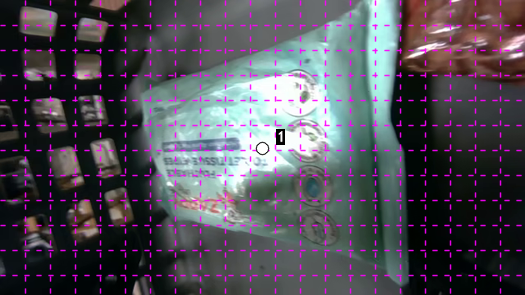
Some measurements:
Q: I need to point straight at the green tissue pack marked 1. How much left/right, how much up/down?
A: right: 0.0 cm, up: 3.0 cm
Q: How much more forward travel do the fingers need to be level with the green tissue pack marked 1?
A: 1.6 cm
